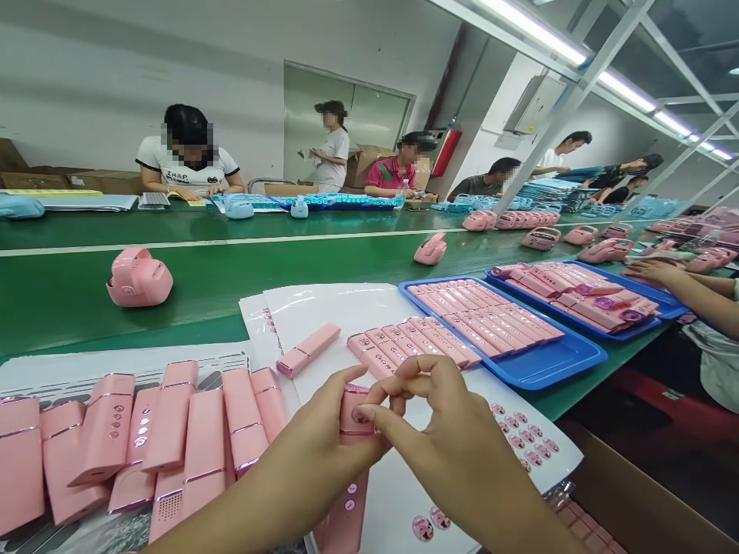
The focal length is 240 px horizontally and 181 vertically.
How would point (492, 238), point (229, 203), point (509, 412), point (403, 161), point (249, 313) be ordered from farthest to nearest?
point (403, 161)
point (492, 238)
point (229, 203)
point (249, 313)
point (509, 412)

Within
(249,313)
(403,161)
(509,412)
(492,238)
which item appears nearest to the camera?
(509,412)

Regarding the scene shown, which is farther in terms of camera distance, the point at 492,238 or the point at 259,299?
the point at 492,238

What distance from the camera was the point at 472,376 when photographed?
39.2cm

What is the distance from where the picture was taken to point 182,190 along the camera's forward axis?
3.552ft

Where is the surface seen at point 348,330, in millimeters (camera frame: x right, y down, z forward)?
(-37, 118, 392)

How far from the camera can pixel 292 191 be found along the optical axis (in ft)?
6.498

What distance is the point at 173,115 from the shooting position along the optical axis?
2.896ft

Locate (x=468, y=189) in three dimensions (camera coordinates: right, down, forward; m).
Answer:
(0.925, -1.115, 2.483)

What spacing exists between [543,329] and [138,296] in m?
0.757

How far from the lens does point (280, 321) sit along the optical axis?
392mm

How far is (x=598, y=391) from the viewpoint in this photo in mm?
997

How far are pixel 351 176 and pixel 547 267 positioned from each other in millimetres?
3099

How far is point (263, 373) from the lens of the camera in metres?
0.287

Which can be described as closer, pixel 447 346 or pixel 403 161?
pixel 447 346

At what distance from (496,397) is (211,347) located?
1.401 ft

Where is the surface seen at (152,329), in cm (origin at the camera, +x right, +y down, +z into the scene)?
(-35.5, 11.3, 34.2)

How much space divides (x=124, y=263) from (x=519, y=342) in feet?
2.264

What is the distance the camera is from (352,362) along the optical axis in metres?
0.355

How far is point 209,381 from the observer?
27.5 cm

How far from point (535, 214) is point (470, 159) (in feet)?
7.699

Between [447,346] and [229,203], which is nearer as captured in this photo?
[447,346]

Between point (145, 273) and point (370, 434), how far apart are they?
44.9 cm
